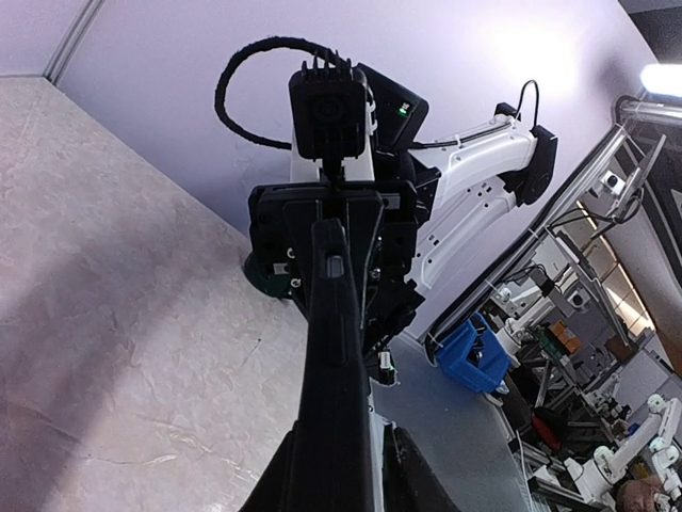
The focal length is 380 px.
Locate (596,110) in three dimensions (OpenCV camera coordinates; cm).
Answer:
(54.9, -31.6, 64.5)

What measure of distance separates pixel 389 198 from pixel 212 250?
38.1 centimetres

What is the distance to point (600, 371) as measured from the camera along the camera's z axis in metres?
2.953

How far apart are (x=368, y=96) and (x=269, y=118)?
1.702ft

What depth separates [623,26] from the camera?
566 mm

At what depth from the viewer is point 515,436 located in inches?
30.32

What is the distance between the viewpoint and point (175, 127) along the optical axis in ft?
2.114

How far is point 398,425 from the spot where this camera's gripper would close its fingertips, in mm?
447

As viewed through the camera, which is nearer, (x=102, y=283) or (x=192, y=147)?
(x=102, y=283)

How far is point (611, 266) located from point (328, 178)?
473.4 cm

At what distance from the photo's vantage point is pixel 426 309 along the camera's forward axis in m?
0.815

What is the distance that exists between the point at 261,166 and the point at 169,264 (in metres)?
0.312

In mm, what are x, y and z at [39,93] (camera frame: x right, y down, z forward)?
(-528, -284, 463)

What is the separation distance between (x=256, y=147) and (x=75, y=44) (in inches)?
18.59

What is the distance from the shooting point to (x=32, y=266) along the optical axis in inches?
10.31

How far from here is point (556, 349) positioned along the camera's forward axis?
3.489 metres

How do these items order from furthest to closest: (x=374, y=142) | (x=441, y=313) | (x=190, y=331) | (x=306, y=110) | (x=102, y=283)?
(x=441, y=313)
(x=190, y=331)
(x=102, y=283)
(x=374, y=142)
(x=306, y=110)

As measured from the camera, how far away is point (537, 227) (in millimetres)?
734

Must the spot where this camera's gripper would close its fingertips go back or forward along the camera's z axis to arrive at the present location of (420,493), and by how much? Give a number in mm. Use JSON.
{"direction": "back", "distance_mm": 33}

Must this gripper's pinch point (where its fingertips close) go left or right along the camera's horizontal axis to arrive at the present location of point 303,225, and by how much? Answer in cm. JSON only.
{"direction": "left", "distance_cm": 2.2}

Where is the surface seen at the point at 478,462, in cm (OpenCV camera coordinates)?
(23.4, 35.3, 55.2)

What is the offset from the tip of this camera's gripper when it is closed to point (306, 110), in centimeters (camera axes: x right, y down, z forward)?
(-1.8, -11.8, 7.1)

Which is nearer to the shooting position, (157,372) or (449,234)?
(157,372)

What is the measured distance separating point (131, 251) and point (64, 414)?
232 mm

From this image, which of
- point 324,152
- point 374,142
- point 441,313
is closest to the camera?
point 324,152

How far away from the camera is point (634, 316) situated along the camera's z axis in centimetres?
345.6

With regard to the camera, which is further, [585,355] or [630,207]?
[585,355]
